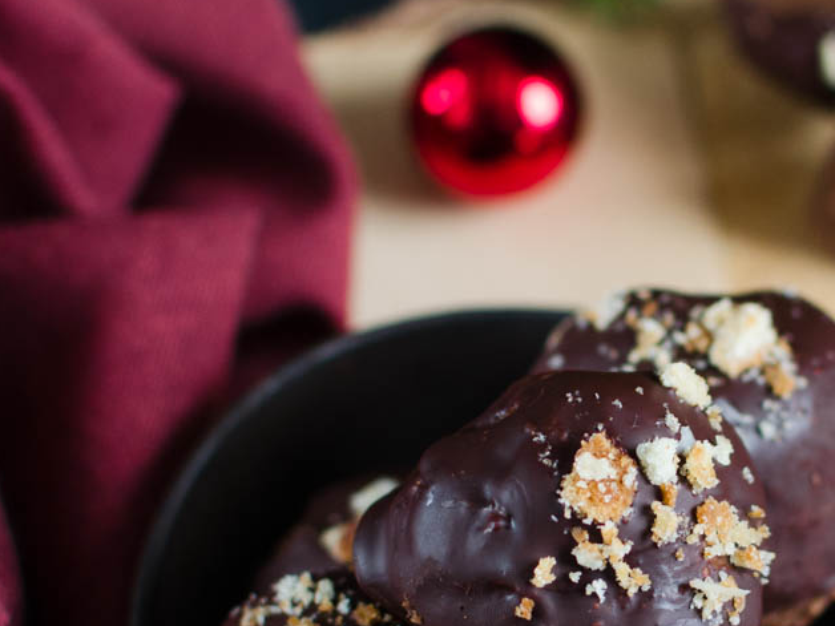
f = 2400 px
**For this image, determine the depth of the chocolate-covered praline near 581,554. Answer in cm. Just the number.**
26.8

